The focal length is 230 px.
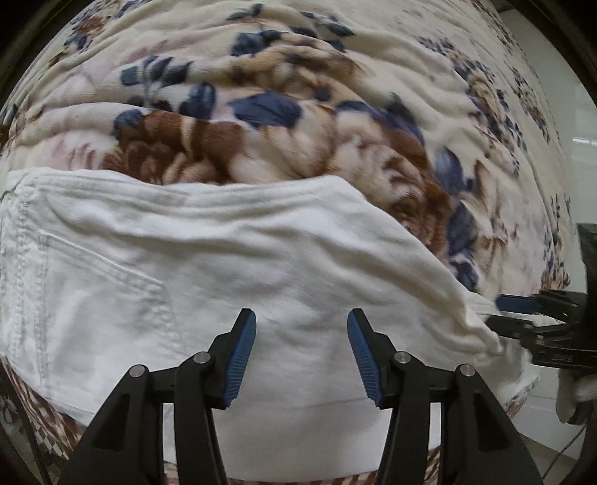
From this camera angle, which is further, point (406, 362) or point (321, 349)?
point (321, 349)

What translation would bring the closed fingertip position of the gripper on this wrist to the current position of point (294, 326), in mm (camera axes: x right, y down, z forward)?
(-3, 12, 11)

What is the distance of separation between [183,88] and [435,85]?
252 millimetres

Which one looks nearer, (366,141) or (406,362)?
(406,362)

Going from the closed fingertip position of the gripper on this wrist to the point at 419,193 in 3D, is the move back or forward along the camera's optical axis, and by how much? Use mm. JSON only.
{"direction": "forward", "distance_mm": 32}

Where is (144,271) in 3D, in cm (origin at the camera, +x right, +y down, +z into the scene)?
(-10.2, 1.2, 12.6)

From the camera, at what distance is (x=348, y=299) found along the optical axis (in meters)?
0.14

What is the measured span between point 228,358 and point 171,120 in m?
0.15

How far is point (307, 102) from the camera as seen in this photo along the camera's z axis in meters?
0.14

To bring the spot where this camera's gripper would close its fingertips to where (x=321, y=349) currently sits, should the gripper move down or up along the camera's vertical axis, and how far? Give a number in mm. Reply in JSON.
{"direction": "down", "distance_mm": 30}

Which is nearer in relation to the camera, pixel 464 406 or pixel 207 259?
pixel 464 406

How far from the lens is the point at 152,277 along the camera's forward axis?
0.417 ft

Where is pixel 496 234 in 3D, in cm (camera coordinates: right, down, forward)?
(22.3, -2.1, 19.0)

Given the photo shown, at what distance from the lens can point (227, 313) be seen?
5.29 inches

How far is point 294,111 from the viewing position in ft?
0.46

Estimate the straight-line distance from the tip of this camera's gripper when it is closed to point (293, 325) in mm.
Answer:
15

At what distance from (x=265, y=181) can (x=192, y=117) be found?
74mm

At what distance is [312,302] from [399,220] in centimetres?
9.2

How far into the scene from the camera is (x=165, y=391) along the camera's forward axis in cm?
6.0

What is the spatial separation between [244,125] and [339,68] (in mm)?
97

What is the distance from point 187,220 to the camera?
0.12m

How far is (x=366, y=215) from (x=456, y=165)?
5.27 inches

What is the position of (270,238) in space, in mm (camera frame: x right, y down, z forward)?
(-17, -8, 130)

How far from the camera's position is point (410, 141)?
0.535ft

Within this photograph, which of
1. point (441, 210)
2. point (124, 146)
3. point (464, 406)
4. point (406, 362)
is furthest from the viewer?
point (441, 210)

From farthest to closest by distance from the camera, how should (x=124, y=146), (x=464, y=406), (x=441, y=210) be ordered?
1. (x=441, y=210)
2. (x=124, y=146)
3. (x=464, y=406)

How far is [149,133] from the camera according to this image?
0.12 m
